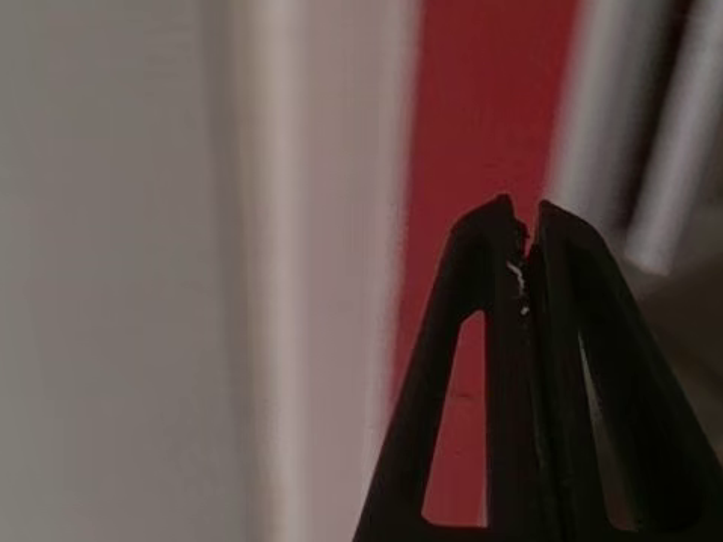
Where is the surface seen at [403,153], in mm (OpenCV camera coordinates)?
(33, -88, 730)

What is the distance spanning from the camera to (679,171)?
0.583 meters

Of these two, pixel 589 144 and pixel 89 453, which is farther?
pixel 89 453

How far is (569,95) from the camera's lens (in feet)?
1.878

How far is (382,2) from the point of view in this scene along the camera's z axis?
641 mm

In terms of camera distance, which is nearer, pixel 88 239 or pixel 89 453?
pixel 88 239

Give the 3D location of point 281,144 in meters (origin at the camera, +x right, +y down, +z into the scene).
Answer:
(-0.055, -0.091, 0.705)

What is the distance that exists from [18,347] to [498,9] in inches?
15.37

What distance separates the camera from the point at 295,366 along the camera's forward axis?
85.2cm

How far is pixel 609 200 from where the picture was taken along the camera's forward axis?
1.939 ft

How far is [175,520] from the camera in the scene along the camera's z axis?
0.890 meters

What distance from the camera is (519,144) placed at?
25.14 inches

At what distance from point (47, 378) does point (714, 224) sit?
47.9 centimetres

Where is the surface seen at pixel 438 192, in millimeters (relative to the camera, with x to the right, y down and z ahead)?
(60, -61, 747)

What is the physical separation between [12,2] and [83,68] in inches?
2.26

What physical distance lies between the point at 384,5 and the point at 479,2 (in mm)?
64

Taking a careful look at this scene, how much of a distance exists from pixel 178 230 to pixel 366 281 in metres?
0.162

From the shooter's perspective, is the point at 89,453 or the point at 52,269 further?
the point at 89,453

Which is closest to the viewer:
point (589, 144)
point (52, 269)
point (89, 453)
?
point (589, 144)

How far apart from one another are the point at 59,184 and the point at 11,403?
17.7 centimetres

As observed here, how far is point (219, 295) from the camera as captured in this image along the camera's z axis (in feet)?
2.491

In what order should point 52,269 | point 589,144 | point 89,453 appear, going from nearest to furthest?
point 589,144
point 52,269
point 89,453

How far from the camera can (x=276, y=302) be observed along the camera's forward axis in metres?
0.800
